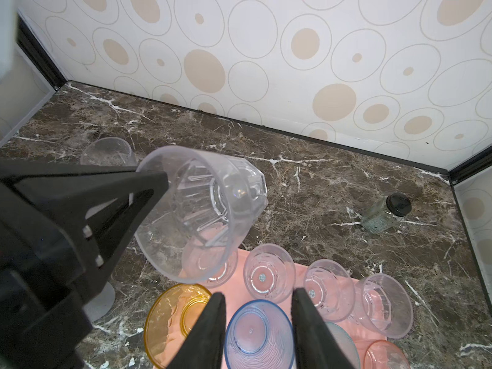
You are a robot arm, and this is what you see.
Q1. What does the small jar measure lengthwise?
A1. 10.9 cm

